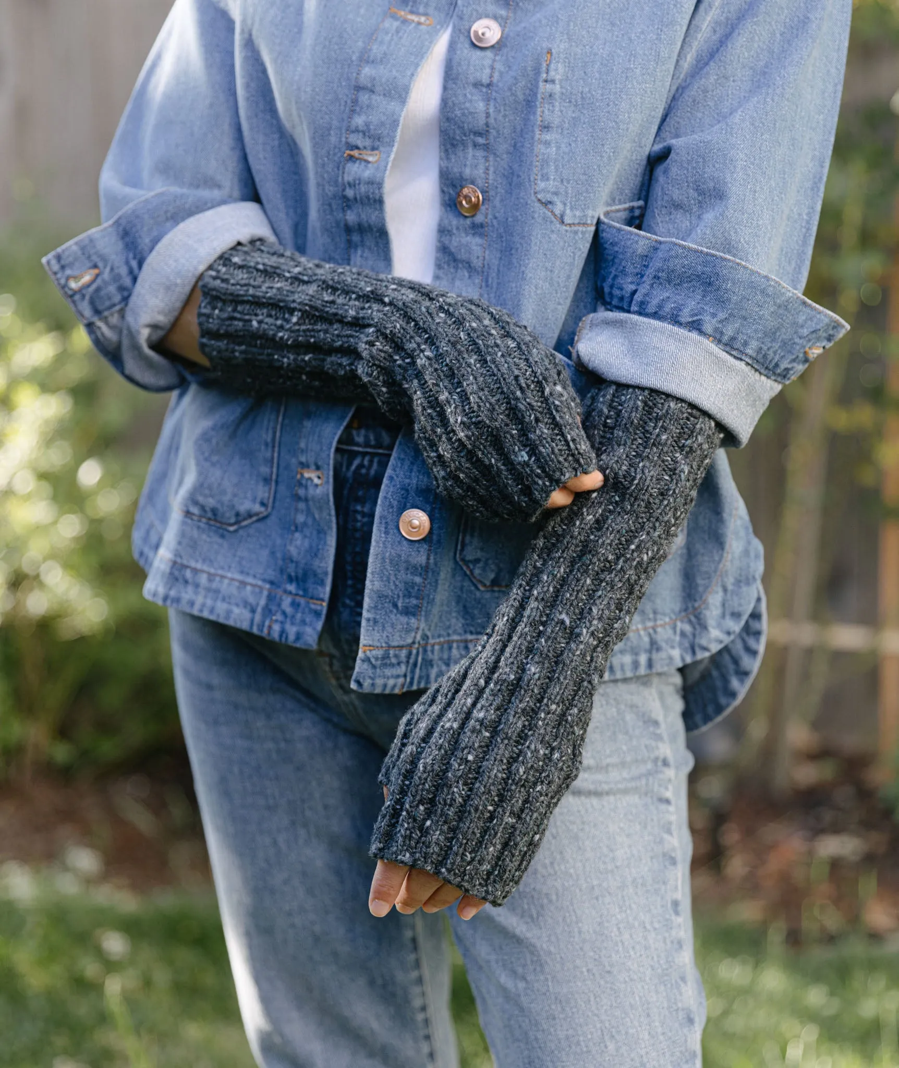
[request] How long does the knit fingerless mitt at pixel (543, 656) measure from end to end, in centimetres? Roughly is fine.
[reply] Roughly 29 centimetres.
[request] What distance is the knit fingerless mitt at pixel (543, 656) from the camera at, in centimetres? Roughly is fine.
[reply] 95 centimetres from the camera.
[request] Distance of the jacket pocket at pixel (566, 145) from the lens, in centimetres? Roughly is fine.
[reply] I'd say 101 centimetres.
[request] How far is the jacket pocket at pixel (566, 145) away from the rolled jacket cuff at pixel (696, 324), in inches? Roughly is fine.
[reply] The distance is about 5 inches.
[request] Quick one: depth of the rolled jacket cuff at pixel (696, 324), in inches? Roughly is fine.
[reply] 39 inches or so.
